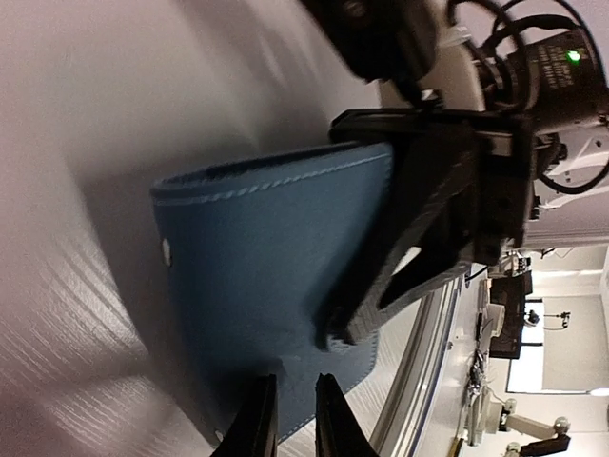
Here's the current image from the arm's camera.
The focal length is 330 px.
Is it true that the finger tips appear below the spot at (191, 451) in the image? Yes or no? No
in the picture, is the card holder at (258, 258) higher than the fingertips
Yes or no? Yes
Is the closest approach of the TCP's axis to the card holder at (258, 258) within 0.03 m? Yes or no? No
